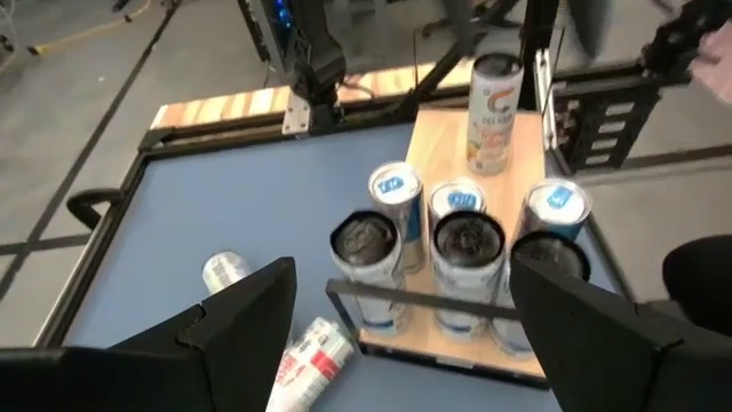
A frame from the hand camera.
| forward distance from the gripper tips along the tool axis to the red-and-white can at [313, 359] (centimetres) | 21.6 |
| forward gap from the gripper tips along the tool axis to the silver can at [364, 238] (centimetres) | 17.2 |
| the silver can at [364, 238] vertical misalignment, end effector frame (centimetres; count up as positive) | -6.8 |
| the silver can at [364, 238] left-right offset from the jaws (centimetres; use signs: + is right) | -1.5 |
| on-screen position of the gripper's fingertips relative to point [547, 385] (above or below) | above |
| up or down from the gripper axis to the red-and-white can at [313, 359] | down |
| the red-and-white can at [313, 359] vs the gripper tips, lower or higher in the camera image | lower |
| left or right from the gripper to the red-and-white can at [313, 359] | left |
